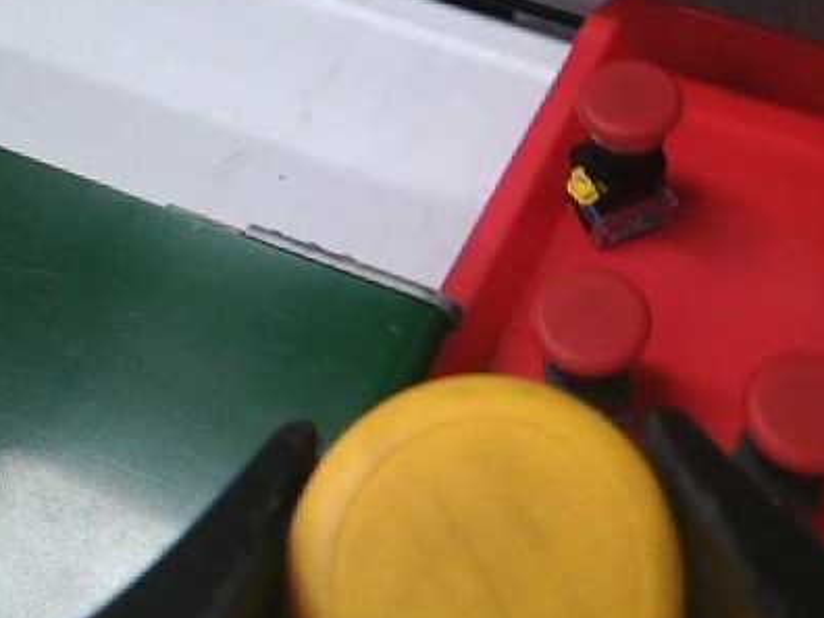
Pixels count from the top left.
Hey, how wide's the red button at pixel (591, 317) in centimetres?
3.5 cm
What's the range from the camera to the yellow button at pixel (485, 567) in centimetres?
8.7 cm
